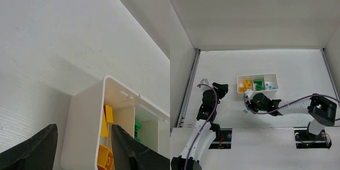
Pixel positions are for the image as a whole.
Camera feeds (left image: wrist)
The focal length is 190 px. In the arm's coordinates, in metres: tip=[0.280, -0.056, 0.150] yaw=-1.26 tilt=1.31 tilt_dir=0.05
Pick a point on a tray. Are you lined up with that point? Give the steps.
Tray: at (84, 129)
Spot straight below the gripper: (10, 146)
Offset right in the picture: about 0.079 m
Offset up in the picture: about 0.024 m
Picture right, in the arm's axes = (cos(yaw), sin(yaw)) = (cos(-1.26), sin(-1.26)) = (0.306, -0.952)
Picture up, in the arm's axes = (-sin(yaw), cos(yaw)) = (0.952, 0.306)
Move = offset right * picture right + offset up * picture up = 0.079 * (0.306, -0.952) + 0.024 * (0.952, 0.306) = (0.047, -0.068) m
Target = tip + move = (0.280, -0.056) + (0.047, -0.068) = (0.327, -0.124) m
Length of the move = sqrt(0.047^2 + (-0.068)^2) = 0.083 m
Lined up (within 0.02 m)? 0.083 >= 0.02, so no
